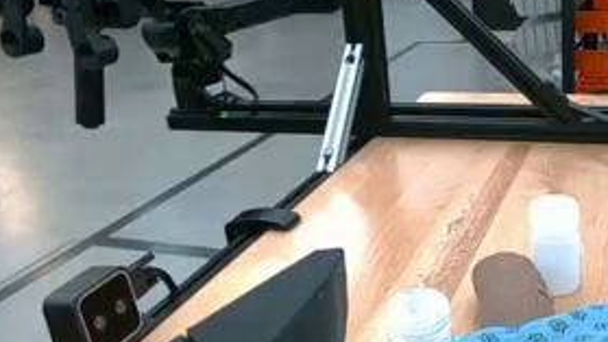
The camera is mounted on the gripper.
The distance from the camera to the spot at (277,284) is 3.6 inches.
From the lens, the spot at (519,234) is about 20.9 inches away.
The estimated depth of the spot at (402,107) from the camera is 32.6 inches.
